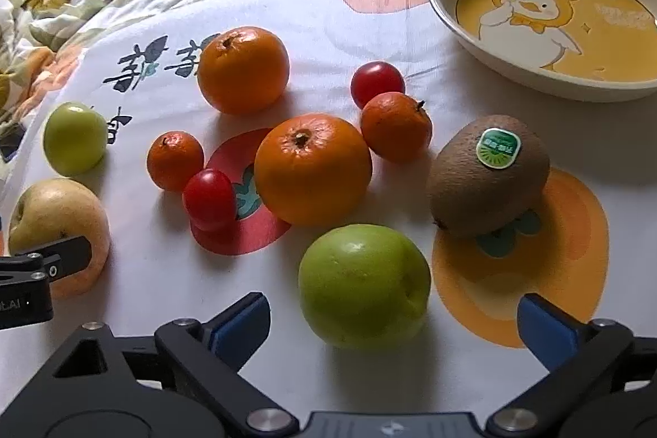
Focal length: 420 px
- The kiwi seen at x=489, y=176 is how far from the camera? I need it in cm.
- 18 centimetres
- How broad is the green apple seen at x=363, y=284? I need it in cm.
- 5 centimetres
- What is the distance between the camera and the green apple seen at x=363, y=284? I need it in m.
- 0.15 metres
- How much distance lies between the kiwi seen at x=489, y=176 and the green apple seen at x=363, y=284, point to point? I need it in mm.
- 73 millimetres
